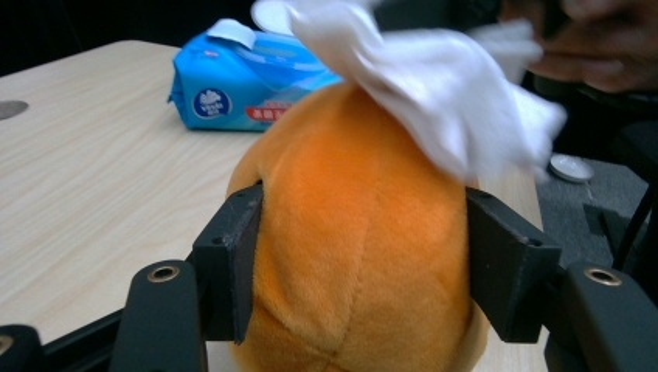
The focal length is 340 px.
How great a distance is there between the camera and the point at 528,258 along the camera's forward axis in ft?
0.224

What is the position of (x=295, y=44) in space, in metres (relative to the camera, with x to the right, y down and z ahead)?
(-0.035, -0.149, 0.352)

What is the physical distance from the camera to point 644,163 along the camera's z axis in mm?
261

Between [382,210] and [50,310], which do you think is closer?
[382,210]

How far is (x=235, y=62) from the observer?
0.301 m

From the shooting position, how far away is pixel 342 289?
0.074 meters

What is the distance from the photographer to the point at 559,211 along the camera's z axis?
1238 mm

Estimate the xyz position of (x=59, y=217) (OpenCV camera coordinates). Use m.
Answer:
(-0.187, 0.022, 0.232)

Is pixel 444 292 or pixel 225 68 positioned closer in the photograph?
pixel 444 292

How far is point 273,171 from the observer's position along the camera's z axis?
3.48 inches

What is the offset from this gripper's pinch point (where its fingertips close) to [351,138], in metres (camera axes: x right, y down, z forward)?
(-0.004, -0.019, -0.029)

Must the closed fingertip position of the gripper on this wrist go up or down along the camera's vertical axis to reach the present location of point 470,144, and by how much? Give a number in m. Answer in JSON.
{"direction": "up", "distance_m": 0.018}

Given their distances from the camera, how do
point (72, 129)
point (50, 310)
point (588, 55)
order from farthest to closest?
point (72, 129) > point (50, 310) > point (588, 55)

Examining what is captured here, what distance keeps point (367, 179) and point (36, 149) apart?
341 mm

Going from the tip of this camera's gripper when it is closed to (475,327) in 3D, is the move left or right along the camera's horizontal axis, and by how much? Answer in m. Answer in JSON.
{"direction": "right", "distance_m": 0.029}

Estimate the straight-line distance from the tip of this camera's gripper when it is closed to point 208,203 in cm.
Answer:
16.9

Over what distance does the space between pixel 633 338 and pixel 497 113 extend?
0.188 ft

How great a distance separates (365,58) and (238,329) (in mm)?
69

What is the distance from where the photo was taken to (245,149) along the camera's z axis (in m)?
0.308

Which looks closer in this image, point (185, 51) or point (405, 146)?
point (405, 146)

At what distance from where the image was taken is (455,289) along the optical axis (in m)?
0.081

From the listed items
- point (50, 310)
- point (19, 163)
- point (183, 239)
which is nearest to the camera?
point (50, 310)

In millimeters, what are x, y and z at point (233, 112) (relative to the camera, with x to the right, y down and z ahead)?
(-88, -68, 310)

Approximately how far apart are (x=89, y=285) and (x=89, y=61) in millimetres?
403

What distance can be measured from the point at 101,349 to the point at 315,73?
0.287 m

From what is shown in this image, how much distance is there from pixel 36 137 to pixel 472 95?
0.379 metres

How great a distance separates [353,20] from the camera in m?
0.078
